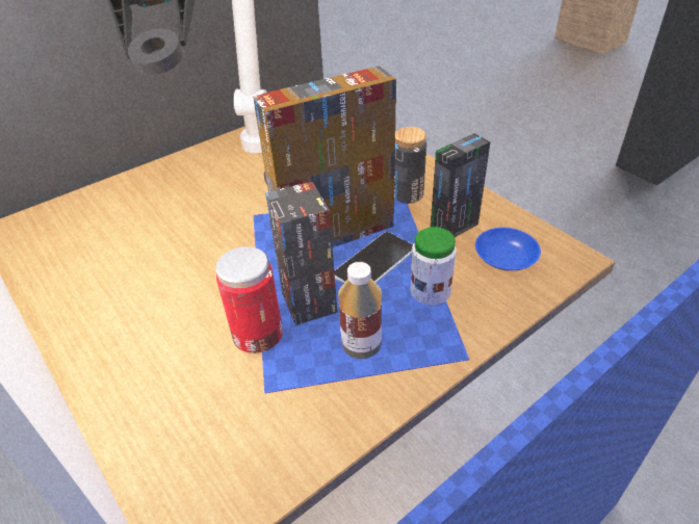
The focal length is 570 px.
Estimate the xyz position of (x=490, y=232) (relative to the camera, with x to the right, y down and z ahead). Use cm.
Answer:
(24.9, -5.2, 100.2)

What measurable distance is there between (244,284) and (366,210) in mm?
321

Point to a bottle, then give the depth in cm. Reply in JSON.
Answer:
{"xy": [360, 313], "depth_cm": 76.5}

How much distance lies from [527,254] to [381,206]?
26.7cm

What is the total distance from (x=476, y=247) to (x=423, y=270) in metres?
0.16

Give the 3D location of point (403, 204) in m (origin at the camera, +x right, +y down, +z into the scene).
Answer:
(0.104, -0.112, 1.103)

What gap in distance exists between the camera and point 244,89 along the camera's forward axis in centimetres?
118.3

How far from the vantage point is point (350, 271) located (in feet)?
2.46

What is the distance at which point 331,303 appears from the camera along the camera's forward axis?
2.885ft

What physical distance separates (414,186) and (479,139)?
0.17 metres

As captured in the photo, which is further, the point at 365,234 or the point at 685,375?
the point at 365,234

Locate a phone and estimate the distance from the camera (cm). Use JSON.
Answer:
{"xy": [378, 257], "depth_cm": 98.0}

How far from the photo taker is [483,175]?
3.189 feet

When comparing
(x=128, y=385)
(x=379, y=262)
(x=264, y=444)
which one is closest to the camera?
(x=264, y=444)

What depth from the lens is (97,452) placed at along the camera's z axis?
74.0cm

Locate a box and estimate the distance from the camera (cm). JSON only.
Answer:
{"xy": [303, 251], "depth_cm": 79.2}

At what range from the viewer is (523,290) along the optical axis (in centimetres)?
92.2

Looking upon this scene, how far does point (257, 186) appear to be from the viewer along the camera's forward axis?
116.7 centimetres

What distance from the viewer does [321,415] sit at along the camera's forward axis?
76.6 cm

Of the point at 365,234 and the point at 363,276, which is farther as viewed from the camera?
the point at 365,234
